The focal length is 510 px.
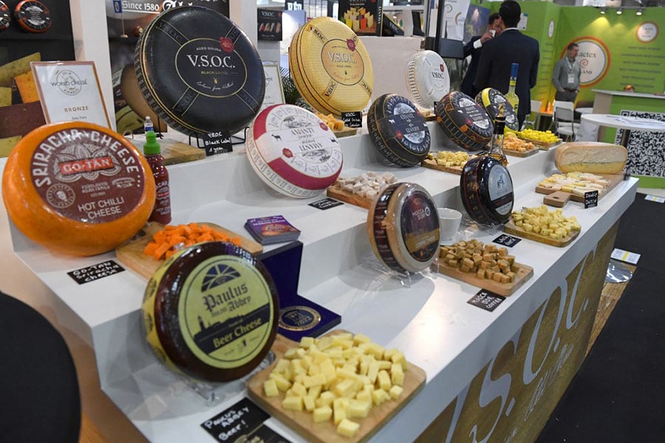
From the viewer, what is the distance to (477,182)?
2.02 m

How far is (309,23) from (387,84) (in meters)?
1.54

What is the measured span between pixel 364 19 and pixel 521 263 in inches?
113

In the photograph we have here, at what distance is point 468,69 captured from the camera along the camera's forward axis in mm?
5445

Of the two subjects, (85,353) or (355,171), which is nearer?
(85,353)

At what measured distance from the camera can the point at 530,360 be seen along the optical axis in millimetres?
2062

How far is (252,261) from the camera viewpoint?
1072 millimetres

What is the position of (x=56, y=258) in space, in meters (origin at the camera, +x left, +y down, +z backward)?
(0.69, 0.09, -1.27)

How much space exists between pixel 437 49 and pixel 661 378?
281 centimetres

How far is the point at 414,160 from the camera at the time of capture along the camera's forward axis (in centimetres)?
241

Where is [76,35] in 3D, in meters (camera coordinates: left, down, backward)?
(1.80, -1.31, -3.55)

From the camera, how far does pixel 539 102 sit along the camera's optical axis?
8.00 meters

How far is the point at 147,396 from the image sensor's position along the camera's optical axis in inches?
42.0

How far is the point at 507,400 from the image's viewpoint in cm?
193

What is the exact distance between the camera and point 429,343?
1.31 meters

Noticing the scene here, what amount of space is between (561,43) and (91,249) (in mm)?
11439

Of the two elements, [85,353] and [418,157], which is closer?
[85,353]

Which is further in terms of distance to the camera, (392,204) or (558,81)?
(558,81)

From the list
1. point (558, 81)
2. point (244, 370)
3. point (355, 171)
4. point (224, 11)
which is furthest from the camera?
point (558, 81)

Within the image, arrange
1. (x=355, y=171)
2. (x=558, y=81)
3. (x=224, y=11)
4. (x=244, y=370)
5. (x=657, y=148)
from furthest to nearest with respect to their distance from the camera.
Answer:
(x=558, y=81) > (x=657, y=148) > (x=224, y=11) > (x=355, y=171) > (x=244, y=370)

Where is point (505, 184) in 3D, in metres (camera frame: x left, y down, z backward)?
(-0.71, -0.15, -2.09)

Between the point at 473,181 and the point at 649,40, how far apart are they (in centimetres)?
1001

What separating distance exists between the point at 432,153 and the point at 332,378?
188 cm
